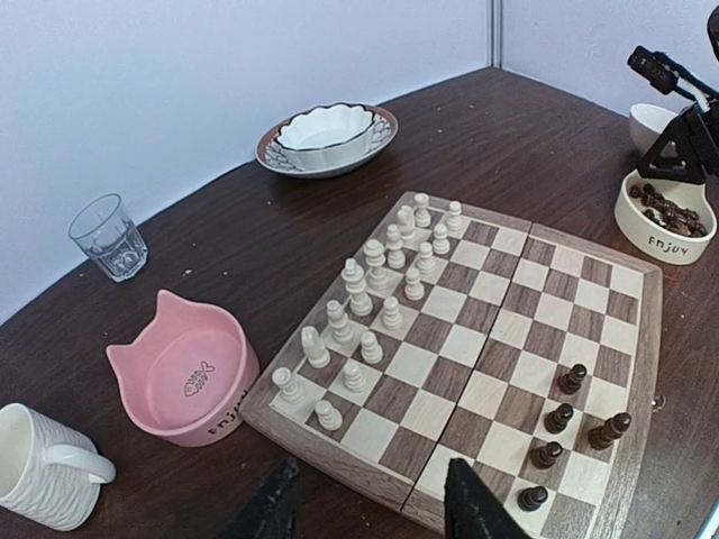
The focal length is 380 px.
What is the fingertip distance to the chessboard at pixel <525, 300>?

Approximately 24.2 cm.

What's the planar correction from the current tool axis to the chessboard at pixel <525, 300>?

Right: 12.5 cm, down: 5.0 cm.

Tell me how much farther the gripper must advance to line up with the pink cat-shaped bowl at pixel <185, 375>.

Approximately 18.1 cm.

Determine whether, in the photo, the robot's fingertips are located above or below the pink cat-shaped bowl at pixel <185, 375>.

Below.

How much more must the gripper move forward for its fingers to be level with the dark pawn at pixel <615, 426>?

Approximately 7.1 cm.

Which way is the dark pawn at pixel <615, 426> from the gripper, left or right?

Right.

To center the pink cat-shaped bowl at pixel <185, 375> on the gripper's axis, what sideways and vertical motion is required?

Left: 17.0 cm, down: 11.8 cm.

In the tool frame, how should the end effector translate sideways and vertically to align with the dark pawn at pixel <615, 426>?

Right: 14.7 cm, down: 7.0 cm.

